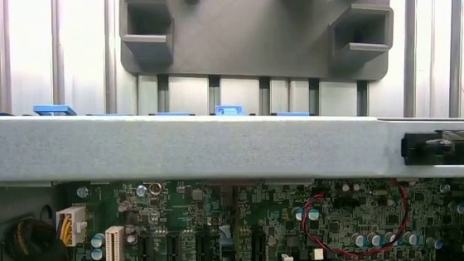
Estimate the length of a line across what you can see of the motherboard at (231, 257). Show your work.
Real span ~ 27.5 cm
Endpoints: (70, 257), (437, 257)
Span in pixels = 437 - 70 = 367 px
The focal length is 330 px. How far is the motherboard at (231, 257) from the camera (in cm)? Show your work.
Distance from the camera = focal length * real span / span in pixels = 330 * 27.5 / 367 = 24.7 cm
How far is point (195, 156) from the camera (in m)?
0.086
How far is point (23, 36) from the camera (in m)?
0.243
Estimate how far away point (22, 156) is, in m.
0.083
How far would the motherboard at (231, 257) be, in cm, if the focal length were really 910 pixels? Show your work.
Distance from the camera = focal length * real span / span in pixels = 910 * 27.5 / 367 = 68.2 cm
